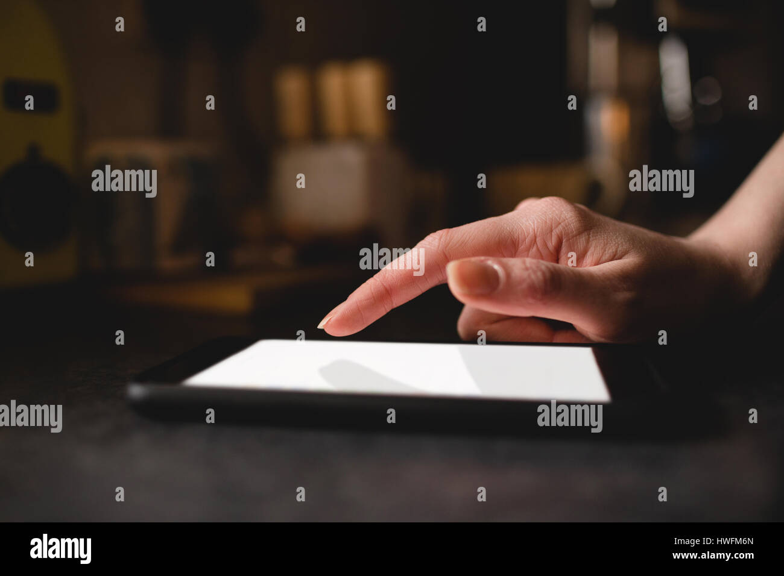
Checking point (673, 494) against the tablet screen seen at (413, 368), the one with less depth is point (673, 494).
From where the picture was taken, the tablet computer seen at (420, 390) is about 0.32 meters away.
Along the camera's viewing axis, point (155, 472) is 0.29 meters out.
